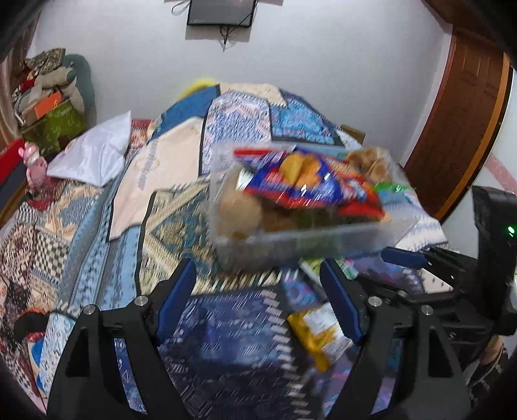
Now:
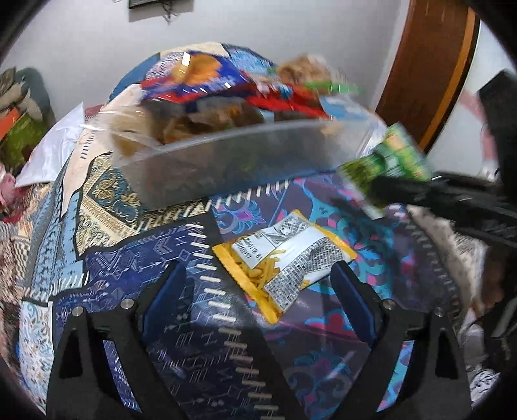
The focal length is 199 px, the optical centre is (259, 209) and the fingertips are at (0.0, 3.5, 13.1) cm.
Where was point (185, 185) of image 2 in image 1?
[263, 258]
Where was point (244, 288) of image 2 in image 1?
[305, 347]
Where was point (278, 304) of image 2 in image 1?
[329, 359]
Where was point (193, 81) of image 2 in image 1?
[300, 183]
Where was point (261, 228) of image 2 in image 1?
[323, 303]
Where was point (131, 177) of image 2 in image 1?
[226, 249]
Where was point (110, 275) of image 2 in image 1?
[184, 323]
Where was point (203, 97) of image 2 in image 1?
[307, 203]
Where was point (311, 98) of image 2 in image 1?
[376, 200]
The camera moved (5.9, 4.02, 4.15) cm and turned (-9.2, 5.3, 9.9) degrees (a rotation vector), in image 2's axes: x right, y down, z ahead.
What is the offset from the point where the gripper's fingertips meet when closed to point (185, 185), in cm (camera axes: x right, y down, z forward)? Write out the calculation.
In image 1: (263, 258)
Lens distortion: too large to triangulate
Estimated depth: about 16.5 cm
Right of the camera: about -6.4 cm
Down from the camera: about -2.1 cm
Offset = (right, down, depth) - fingertips = (-6.4, -2.1, 16.5) - (0.0, 3.5, 13.1) = (-6.4, -5.6, 3.4) cm
Between the fingers? no
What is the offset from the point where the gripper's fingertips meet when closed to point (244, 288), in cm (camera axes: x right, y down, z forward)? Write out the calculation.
In image 1: (305, 347)
Lens distortion: too large to triangulate
Estimated depth: about 12.7 cm
Right of the camera: about -1.0 cm
Down from the camera: about 5.4 cm
Offset = (right, down, depth) - fingertips = (-1.0, 5.4, 12.7) - (0.0, 3.5, 13.1) = (-1.0, 1.9, -0.4) cm
Between the fingers? maybe
